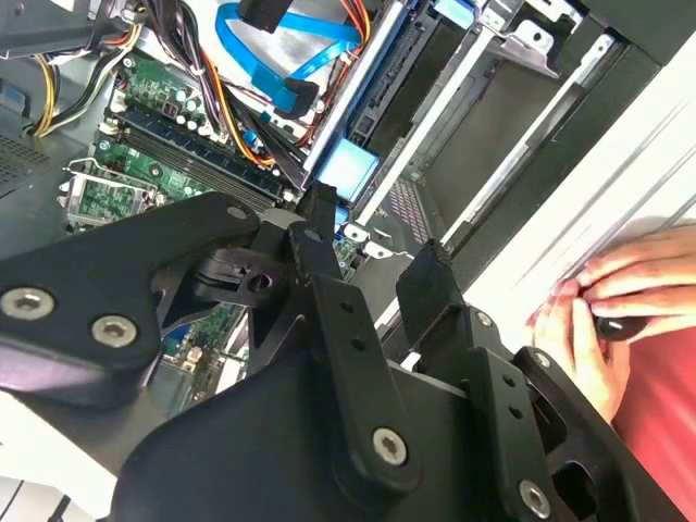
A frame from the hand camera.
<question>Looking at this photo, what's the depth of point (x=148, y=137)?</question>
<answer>33.7 cm</answer>
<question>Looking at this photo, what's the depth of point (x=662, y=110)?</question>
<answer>34.8 cm</answer>
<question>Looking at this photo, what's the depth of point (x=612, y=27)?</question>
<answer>16.6 cm</answer>
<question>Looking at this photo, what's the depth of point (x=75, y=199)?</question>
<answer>35.1 cm</answer>
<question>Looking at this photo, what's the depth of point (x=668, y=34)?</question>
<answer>16.6 cm</answer>
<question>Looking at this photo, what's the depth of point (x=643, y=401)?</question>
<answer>62.4 cm</answer>
